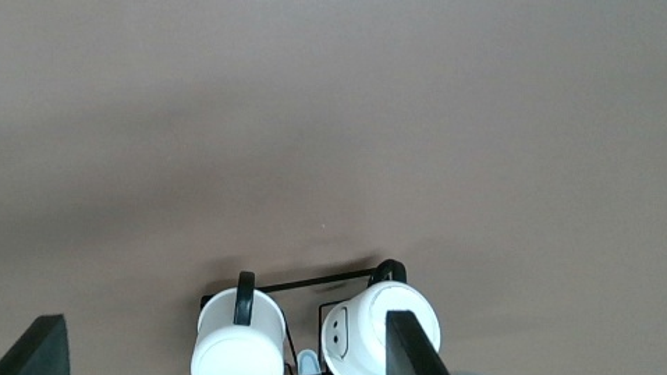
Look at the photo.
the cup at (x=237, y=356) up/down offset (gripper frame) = Down by 18.9 cm
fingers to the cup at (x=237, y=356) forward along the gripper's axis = 30.8 cm
